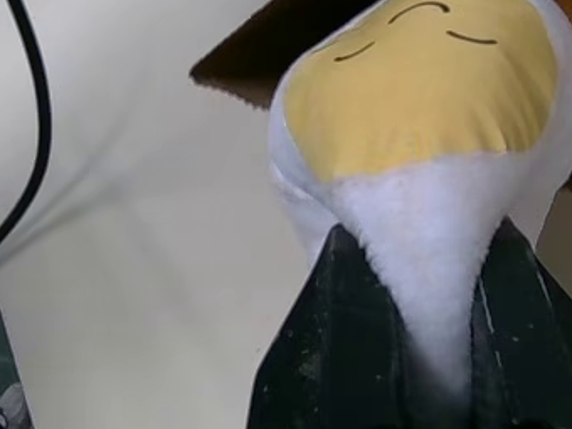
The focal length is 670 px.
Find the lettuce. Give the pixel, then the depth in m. No lettuce in this image
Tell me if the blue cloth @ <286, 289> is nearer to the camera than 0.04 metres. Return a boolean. Can't see any blue cloth
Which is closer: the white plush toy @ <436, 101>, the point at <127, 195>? white plush toy @ <436, 101>
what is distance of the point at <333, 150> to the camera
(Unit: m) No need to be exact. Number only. 0.08
